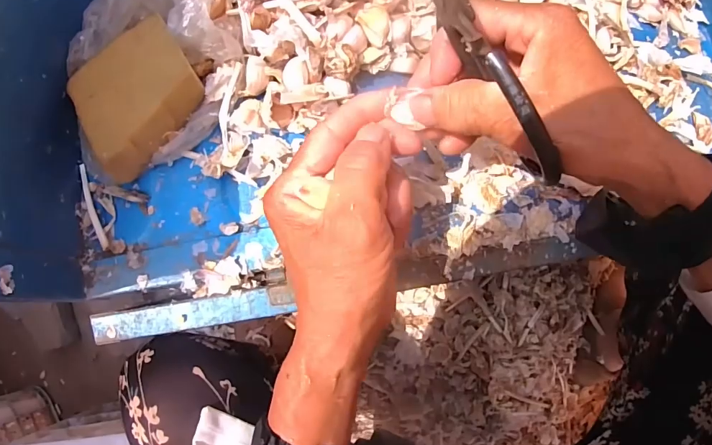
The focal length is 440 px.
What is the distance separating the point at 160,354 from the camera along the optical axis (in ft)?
0.842

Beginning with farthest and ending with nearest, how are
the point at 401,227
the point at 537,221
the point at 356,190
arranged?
the point at 537,221 → the point at 401,227 → the point at 356,190

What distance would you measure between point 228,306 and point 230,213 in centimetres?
6.2

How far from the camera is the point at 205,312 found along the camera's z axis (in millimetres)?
279

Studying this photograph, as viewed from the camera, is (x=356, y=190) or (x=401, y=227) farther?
(x=401, y=227)

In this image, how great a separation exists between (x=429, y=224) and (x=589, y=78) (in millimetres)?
147

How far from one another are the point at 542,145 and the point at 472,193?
11.9 centimetres

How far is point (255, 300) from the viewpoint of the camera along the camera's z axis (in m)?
0.280

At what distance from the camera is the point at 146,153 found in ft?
0.933

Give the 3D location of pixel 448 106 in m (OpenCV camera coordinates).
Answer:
(0.040, -0.052, 0.190)

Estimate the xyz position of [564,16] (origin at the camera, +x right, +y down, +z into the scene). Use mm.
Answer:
(89, -92, 163)

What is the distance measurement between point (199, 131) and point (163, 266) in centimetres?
9.5

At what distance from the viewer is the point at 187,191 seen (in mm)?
296

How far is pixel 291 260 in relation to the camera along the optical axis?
213 mm

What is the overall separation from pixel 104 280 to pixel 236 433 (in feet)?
0.480

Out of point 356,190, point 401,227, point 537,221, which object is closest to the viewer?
point 356,190

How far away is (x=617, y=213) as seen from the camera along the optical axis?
21.6 centimetres

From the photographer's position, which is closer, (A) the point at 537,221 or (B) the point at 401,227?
(B) the point at 401,227

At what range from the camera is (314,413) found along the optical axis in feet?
0.672

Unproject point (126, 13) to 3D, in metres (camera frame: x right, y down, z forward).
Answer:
(-0.180, -0.158, 0.278)

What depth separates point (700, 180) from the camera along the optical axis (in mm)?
151

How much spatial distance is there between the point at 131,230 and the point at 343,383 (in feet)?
0.627

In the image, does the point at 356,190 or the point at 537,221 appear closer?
the point at 356,190
